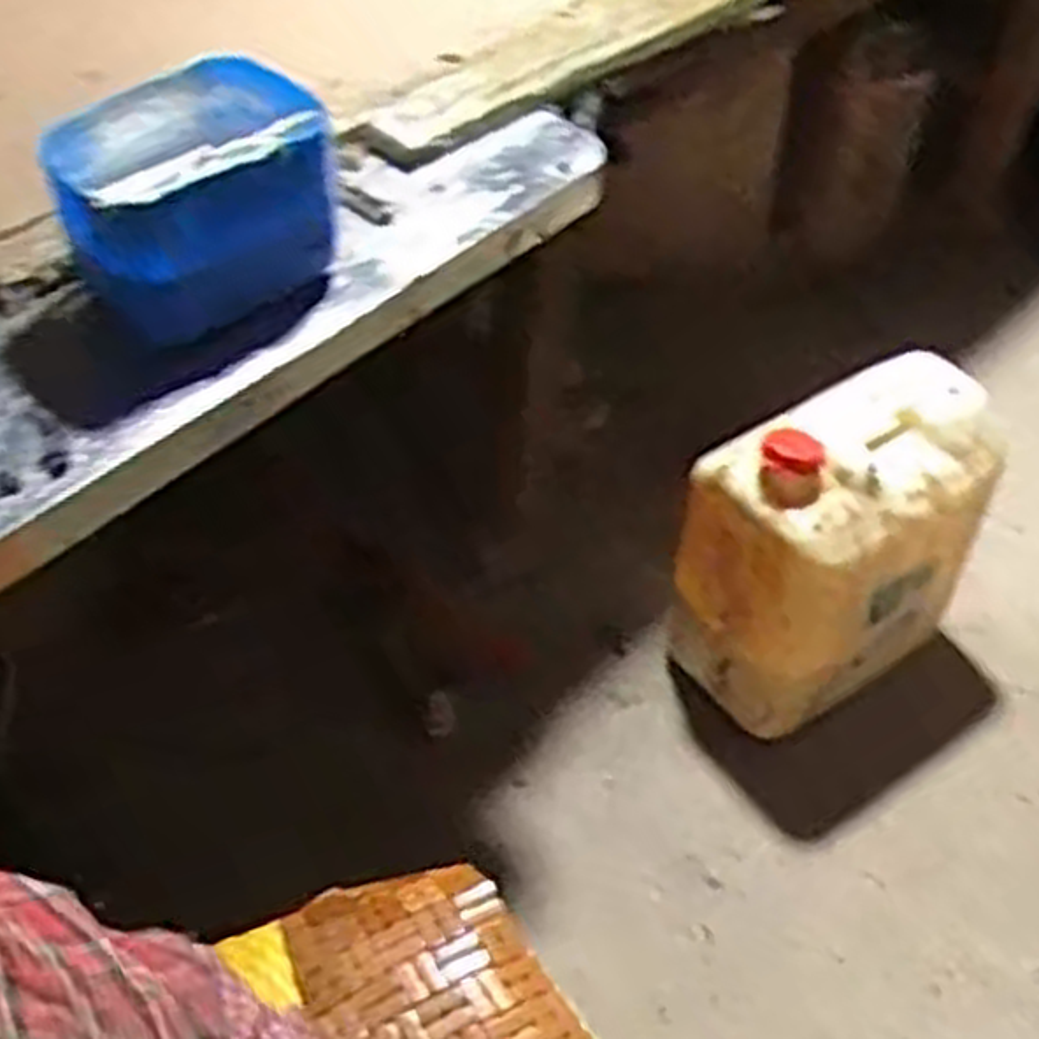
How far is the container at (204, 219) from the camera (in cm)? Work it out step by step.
Endpoints: (70, 250), (331, 136)
Actual span ~ 21.3 cm
Span in pixels = sqrt((331 - 70)**2 + (250 - 136)**2) = 285 px
Focal length ~ 1290 px
Distance = focal length * actual span / span in pixels = 1290 * 21.3 / 285 = 96.4 cm
